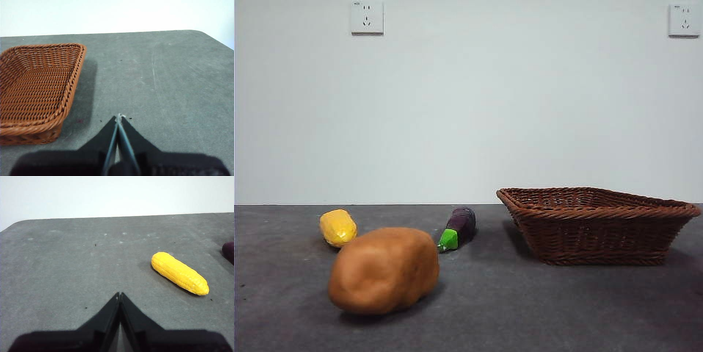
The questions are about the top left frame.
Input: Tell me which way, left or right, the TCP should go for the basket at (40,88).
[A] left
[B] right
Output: A
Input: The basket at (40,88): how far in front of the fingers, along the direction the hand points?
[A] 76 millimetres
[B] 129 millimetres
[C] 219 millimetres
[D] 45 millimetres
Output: C
